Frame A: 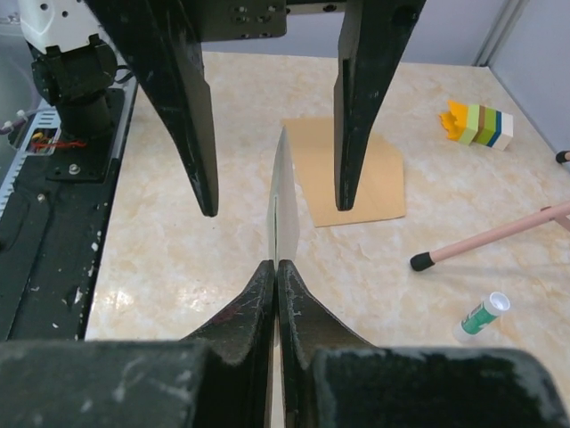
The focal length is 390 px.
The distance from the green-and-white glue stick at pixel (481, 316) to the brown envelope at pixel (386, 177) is 9.8 inches.
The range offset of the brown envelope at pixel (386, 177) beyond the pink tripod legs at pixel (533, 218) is 6.6 inches.
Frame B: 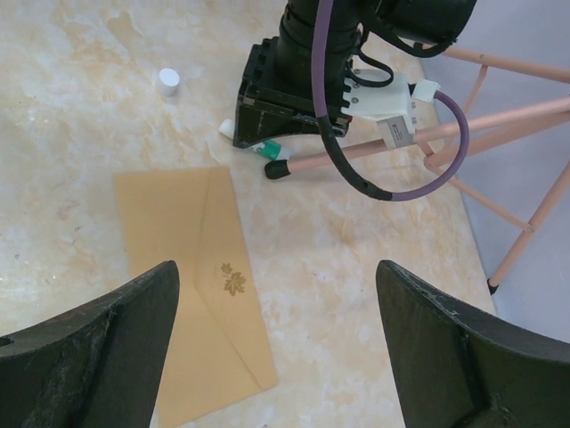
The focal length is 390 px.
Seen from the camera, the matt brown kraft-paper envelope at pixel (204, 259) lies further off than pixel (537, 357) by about 11.9 inches.
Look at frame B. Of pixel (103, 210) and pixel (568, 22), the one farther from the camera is pixel (568, 22).
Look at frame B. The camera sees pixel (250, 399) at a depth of 13.9 inches.
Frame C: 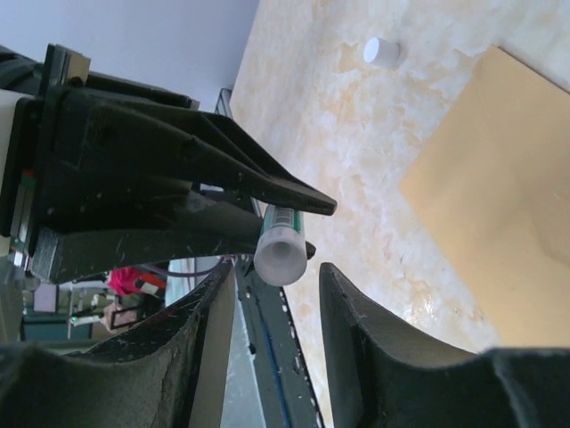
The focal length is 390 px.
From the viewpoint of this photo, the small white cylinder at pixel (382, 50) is 11.6 inches away.
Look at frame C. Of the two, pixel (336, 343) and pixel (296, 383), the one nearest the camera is pixel (336, 343).
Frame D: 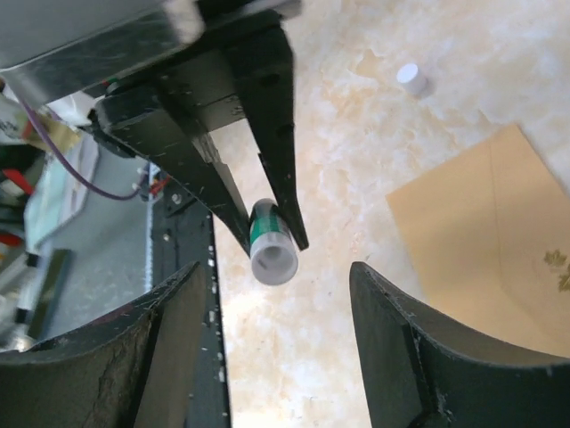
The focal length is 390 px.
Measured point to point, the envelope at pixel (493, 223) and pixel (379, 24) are 10.0 inches apart.
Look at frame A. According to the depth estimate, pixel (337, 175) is 6.2 inches from the camera.
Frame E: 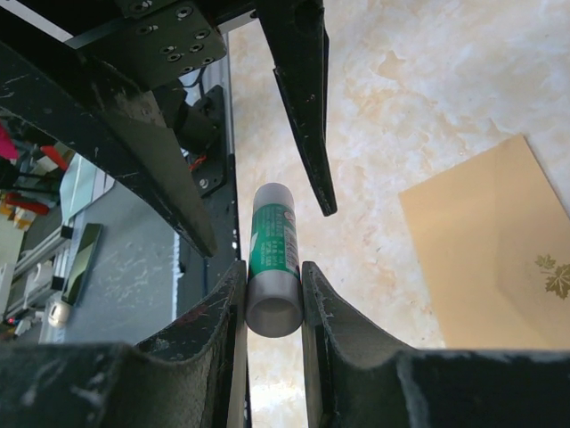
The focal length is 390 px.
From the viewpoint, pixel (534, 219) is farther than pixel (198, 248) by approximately 4.6 inches.
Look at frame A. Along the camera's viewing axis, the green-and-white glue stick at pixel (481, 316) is 14.9 inches out.
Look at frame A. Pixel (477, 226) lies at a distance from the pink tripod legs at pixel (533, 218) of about 5.2 inches.
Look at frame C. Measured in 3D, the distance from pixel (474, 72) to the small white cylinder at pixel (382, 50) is 3.3 inches.
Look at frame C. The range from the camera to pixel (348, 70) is 14.4 inches.
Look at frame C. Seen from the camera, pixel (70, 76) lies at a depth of 4.9 inches.
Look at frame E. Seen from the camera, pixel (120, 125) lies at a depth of 5.0 inches.
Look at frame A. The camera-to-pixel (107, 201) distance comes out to 19.0 inches.
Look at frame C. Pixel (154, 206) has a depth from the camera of 6.9 inches.
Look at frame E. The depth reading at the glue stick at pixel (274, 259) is 5.3 inches.
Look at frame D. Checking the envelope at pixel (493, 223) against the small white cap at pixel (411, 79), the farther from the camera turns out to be the small white cap.
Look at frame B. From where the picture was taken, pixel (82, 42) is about 14.0 inches away.
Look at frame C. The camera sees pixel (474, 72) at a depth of 9.3 inches.
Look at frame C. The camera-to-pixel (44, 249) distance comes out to 5.1 inches.
